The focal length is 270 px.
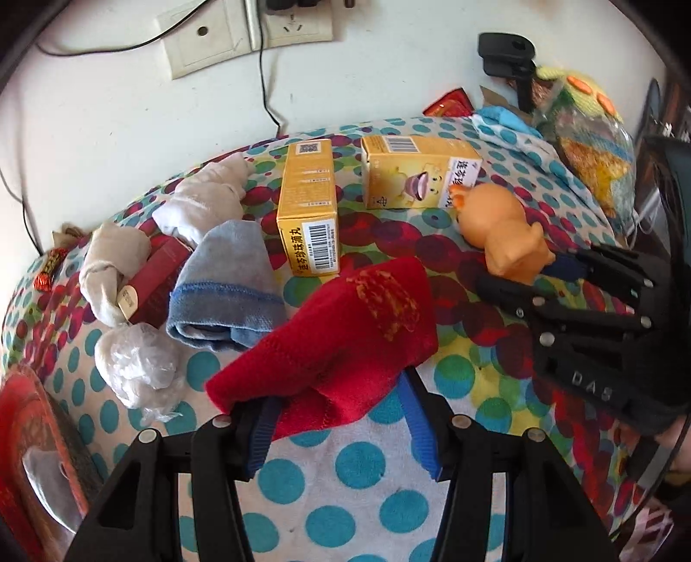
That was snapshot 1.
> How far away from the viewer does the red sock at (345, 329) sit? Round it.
Maybe 9 cm.
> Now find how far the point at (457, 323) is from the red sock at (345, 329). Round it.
Just about 8 cm.
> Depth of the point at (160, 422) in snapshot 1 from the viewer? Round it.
It's about 12 cm away.
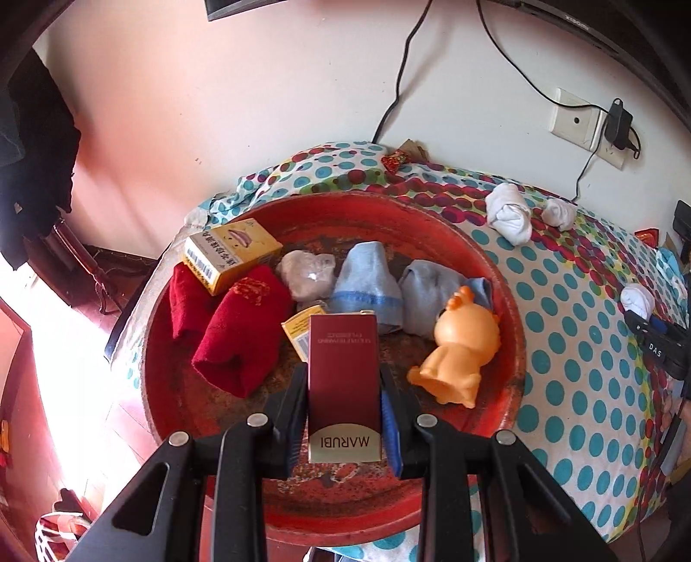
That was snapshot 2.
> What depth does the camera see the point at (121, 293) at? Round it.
102 cm or so.
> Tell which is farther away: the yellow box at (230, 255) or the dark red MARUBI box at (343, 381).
The yellow box is deeper.
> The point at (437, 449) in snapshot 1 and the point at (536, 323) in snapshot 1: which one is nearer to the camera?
The point at (437, 449) in snapshot 1, by the look of it.
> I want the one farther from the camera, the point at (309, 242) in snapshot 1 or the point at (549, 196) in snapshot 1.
That would be the point at (549, 196) in snapshot 1.
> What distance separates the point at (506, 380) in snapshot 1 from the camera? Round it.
12 cm, roughly.
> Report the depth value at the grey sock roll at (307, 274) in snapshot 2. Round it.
Approximately 21 cm.
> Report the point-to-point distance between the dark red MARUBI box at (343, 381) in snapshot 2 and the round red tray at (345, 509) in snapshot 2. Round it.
Approximately 12 cm.
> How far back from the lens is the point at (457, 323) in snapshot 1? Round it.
The depth is 14 cm.
